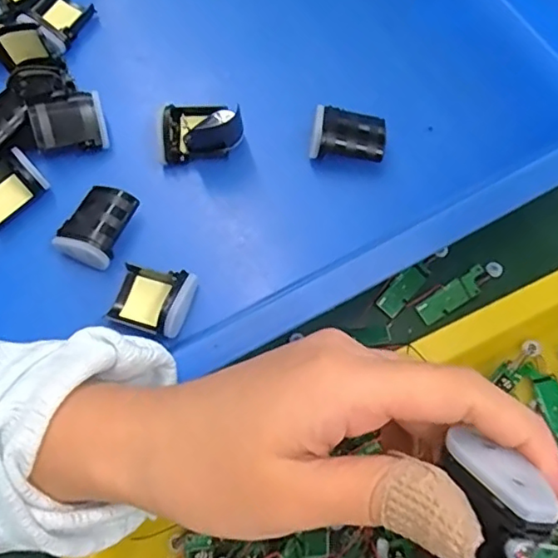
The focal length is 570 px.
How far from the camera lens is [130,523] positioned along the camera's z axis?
0.243 m

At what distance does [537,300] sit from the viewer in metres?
0.290

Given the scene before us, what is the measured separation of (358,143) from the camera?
31.8cm

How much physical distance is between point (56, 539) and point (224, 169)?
21.3 cm

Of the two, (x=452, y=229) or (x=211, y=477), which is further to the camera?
(x=452, y=229)

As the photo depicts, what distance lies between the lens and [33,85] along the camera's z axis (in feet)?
1.098

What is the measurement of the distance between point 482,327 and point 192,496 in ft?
0.562

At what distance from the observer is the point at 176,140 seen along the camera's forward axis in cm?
33.1

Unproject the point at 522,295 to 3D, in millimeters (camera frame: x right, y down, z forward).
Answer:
(120, 7, 290)

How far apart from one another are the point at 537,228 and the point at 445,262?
0.198ft

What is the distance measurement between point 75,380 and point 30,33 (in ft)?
0.790

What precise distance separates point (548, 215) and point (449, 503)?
23.4 cm

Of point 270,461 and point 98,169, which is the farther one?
point 98,169

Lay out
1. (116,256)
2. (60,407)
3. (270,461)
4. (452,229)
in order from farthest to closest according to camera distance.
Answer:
(116,256) > (452,229) > (60,407) > (270,461)

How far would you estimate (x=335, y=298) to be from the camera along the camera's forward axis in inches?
11.08

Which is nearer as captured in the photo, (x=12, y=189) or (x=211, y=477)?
(x=211, y=477)

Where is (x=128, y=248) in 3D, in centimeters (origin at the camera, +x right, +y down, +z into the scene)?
(-8.7, -1.8, 32.5)

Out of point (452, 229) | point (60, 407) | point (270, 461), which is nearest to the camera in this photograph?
point (270, 461)

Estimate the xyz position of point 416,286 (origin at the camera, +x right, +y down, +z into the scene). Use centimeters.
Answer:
(7.5, 0.3, 32.0)

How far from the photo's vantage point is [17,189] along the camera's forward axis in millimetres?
344

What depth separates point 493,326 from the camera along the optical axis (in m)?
0.286

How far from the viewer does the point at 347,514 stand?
0.549 feet
